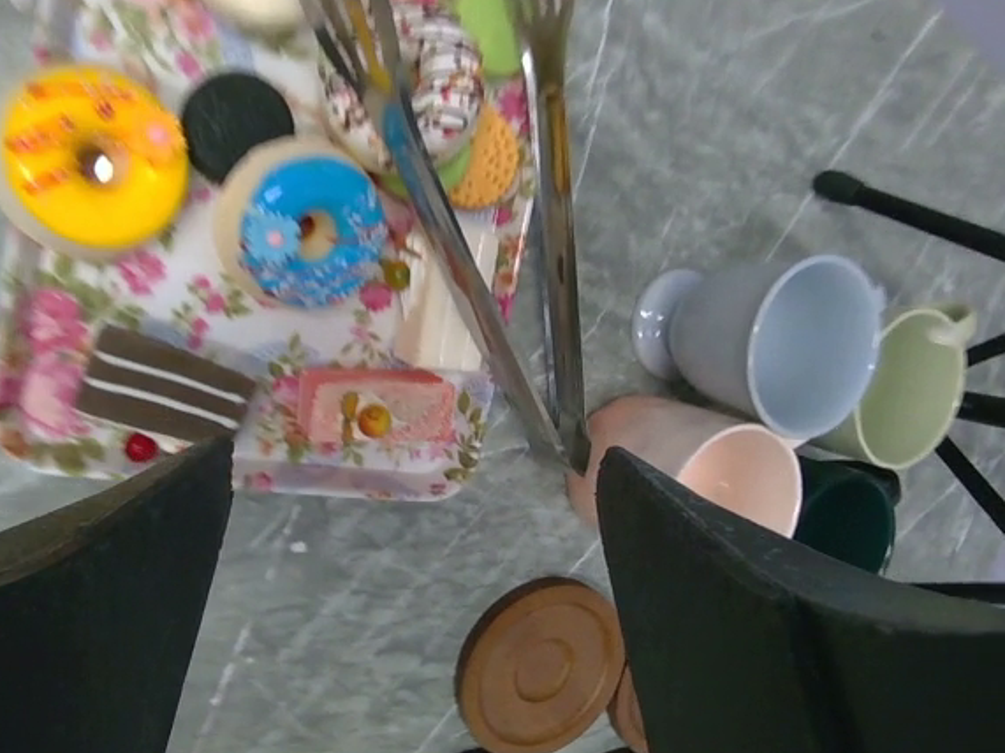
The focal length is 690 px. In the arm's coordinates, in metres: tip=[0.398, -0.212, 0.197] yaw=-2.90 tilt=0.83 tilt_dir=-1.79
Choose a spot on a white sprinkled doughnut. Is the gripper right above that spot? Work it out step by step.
White sprinkled doughnut: pixel (444, 55)
Spot straight below the gripper: (254, 357)
Gap right in the picture ≈ 0.069 m
Gap up in the picture ≈ 0.124 m
Picture right, in the arm's axes = (cos(yaw), sin(yaw)) = (cos(-2.90), sin(-2.90)) = (-0.971, -0.239)
Picture up, in the arm's axes = (-sin(yaw), cos(yaw)) = (0.239, -0.971)
Move = gap right × picture right + gap up × picture up = 0.069 × (-0.971, -0.239) + 0.124 × (0.239, -0.971) = (-0.037, -0.137) m
New position = tip + move = (0.398, -0.212) + (-0.037, -0.137) = (0.361, -0.349) m
Length of the move = √((-0.037)² + (-0.137)²) = 0.142 m
Lined up (within 0.02 m)? 0.142 ≥ 0.02, so no
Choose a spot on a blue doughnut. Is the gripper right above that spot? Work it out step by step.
Blue doughnut: pixel (303, 187)
Spot straight below the gripper: (254, 357)
Gap right in the picture ≈ 0.013 m
Gap up in the picture ≈ 0.070 m
Picture right, in the arm's axes = (cos(yaw), sin(yaw)) = (cos(-2.90), sin(-2.90)) = (-0.971, -0.239)
Picture up, in the arm's axes = (-sin(yaw), cos(yaw)) = (0.239, -0.971)
Move = gap right × picture right + gap up × picture up = 0.013 × (-0.971, -0.239) + 0.070 × (0.239, -0.971) = (0.004, -0.071) m
New position = tip + move = (0.398, -0.212) + (0.004, -0.071) = (0.402, -0.283) m
Length of the move = √(0.004² + (-0.071)²) = 0.071 m
Lined up (within 0.02 m)? 0.071 ≥ 0.02, so no
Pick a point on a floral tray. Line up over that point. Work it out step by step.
Floral tray: pixel (111, 11)
Spot straight below the gripper: (254, 357)
Gap right in the picture ≈ -0.051 m
Gap up in the picture ≈ 0.137 m
Picture right, in the arm's axes = (cos(yaw), sin(yaw)) = (cos(-2.90), sin(-2.90)) = (-0.971, -0.239)
Picture up, in the arm's axes = (-sin(yaw), cos(yaw)) = (0.239, -0.971)
Move = gap right × picture right + gap up × picture up = -0.051 × (-0.971, -0.239) + 0.137 × (0.239, -0.971) = (0.082, -0.121) m
New position = tip + move = (0.398, -0.212) + (0.082, -0.121) = (0.480, -0.333) m
Length of the move = √(0.082² + (-0.121)²) = 0.146 m
Lined up to begin with (within 0.02 m)? 0.146 ≥ 0.02, so no
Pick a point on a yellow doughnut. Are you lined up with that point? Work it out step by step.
Yellow doughnut: pixel (83, 150)
Spot straight below the gripper: (254, 357)
Gap right in the picture ≈ -0.063 m
Gap up in the picture ≈ 0.079 m
Picture right, in the arm's axes = (cos(yaw), sin(yaw)) = (cos(-2.90), sin(-2.90)) = (-0.971, -0.239)
Picture up, in the arm's axes = (-sin(yaw), cos(yaw)) = (0.239, -0.971)
Move = gap right × picture right + gap up × picture up = -0.063 × (-0.971, -0.239) + 0.079 × (0.239, -0.971) = (0.080, -0.062) m
New position = tip + move = (0.398, -0.212) + (0.080, -0.062) = (0.478, -0.274) m
Length of the move = √(0.080² + (-0.062)²) = 0.101 m
Lined up (within 0.02 m)? 0.101 ≥ 0.02, so no
